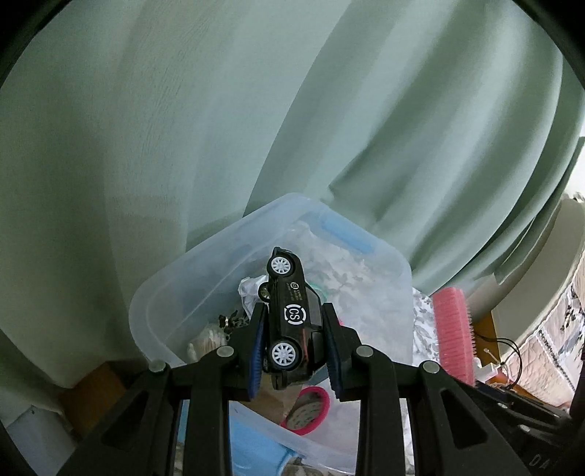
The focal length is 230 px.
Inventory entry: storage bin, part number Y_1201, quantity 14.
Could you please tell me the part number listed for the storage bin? Y_1201
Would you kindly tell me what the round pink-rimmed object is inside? It is inside the translucent plastic bin.
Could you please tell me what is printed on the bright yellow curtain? The curtain is pale green rather than yellow, and it looks plain.
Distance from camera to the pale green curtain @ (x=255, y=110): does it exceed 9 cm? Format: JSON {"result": true}
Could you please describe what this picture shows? A black gripper holds a small toy car over a translucent plastic bin of assorted items, with a pale green curtain behind it.
